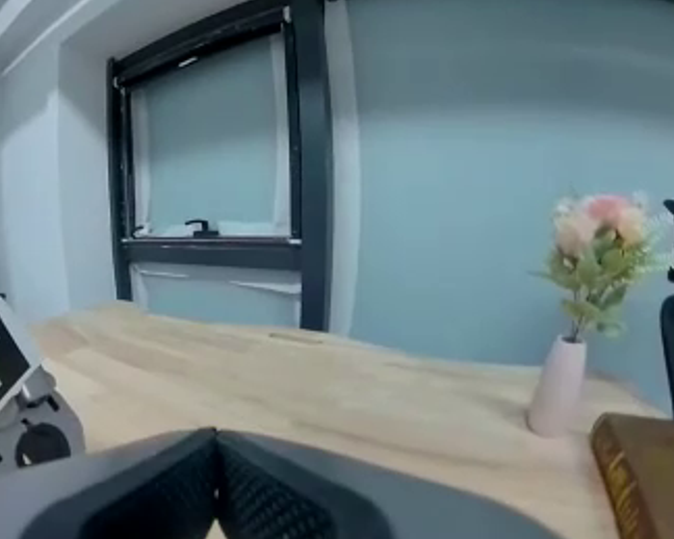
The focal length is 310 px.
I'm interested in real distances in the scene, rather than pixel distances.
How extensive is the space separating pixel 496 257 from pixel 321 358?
63.1cm

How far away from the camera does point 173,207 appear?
1154 millimetres

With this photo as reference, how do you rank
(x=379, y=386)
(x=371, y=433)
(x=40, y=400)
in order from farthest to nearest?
1. (x=379, y=386)
2. (x=371, y=433)
3. (x=40, y=400)

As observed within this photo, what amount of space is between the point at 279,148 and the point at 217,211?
0.333 meters

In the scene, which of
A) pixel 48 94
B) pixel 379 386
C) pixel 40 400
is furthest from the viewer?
pixel 48 94

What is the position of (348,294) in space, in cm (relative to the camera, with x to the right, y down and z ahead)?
(3.8, 8.0, 104.0)

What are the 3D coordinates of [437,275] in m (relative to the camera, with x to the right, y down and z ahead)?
(0.303, 0.017, 0.978)

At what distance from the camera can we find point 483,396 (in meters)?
0.481

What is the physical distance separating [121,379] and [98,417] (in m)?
0.116

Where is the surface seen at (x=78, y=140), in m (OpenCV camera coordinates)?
(-0.998, -0.555, 0.923)

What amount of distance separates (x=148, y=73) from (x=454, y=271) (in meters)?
1.344

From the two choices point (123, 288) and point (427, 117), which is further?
point (123, 288)

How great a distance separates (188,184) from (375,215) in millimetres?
727

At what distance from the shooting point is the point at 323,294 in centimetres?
95.2

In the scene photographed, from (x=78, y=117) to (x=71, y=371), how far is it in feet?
3.654

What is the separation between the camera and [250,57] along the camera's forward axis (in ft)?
3.229

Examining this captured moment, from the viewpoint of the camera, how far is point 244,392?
44.5cm

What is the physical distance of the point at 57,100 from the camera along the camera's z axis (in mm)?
809

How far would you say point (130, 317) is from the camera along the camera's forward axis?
2.434ft

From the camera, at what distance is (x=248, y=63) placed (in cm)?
99.1

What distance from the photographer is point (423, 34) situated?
2.861ft

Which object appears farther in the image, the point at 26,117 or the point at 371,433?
the point at 26,117

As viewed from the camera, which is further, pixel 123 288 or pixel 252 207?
pixel 123 288
